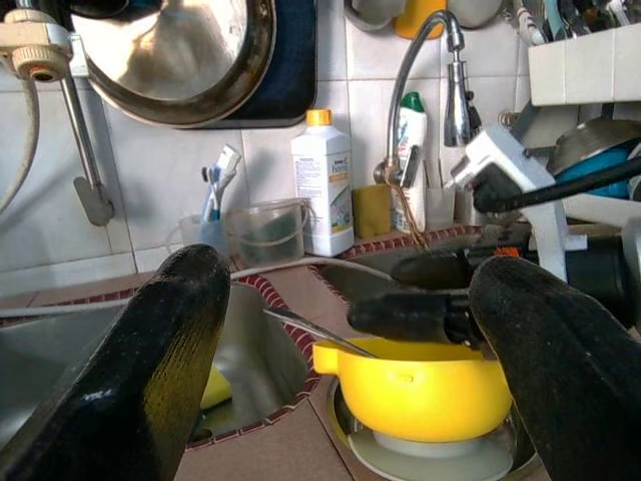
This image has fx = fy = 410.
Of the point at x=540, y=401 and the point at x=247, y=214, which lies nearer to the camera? the point at x=540, y=401
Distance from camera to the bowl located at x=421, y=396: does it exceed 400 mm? no
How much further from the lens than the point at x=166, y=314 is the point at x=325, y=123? 564 mm
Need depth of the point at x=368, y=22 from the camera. 670 mm
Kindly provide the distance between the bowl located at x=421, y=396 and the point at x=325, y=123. 493 mm
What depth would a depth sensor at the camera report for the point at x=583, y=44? 603 mm
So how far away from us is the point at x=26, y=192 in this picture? 563 mm
